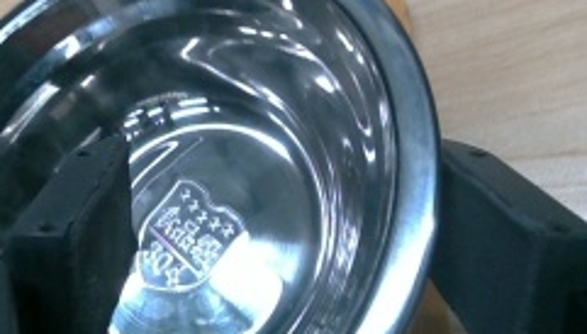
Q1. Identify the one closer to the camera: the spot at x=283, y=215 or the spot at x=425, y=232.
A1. The spot at x=425, y=232 is nearer.

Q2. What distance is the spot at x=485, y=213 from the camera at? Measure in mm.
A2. 83 mm or so.

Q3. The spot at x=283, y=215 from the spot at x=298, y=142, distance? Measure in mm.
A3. Approximately 20 mm.

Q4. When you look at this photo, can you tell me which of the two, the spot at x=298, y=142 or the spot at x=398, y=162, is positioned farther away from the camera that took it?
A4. The spot at x=298, y=142 is deeper.

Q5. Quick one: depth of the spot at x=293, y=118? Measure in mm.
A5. It's roughly 141 mm from the lens.

